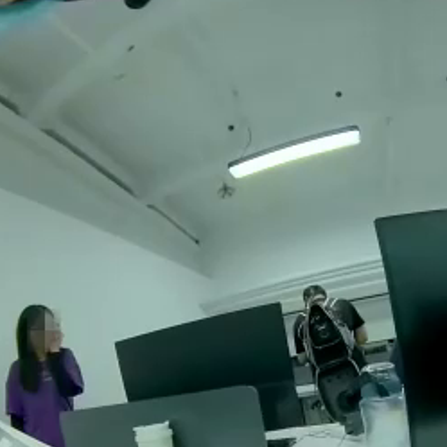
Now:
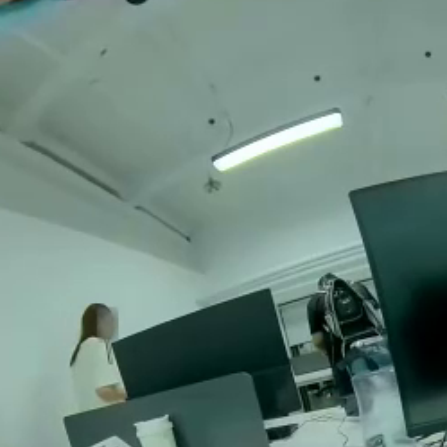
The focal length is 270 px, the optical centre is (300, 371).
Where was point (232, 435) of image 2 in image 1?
[232, 446]
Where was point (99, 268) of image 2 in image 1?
[108, 264]
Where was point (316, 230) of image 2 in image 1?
[328, 245]
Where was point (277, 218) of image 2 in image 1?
[287, 229]
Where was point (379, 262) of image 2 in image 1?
[398, 291]
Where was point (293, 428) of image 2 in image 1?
[292, 441]
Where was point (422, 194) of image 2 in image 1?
[443, 226]
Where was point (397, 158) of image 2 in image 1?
[410, 179]
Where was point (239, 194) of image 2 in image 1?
[253, 202]
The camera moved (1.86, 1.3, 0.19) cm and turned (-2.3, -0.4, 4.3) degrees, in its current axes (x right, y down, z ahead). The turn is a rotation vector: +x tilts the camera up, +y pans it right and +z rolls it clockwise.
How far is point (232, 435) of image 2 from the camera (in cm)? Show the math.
Same point in image 1: (232, 446)
Lens distortion: small
Without the rotation = (232, 446) rotated by (2.3, 0.4, -4.3) degrees = (240, 439)
Shift in x = 240 - 232 = 8 px, too small to triangulate
Depth ~ 62.6 cm
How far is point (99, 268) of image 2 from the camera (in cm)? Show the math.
Same point in image 1: (108, 264)
Lens distortion: too large to triangulate
Depth ~ 214.1 cm
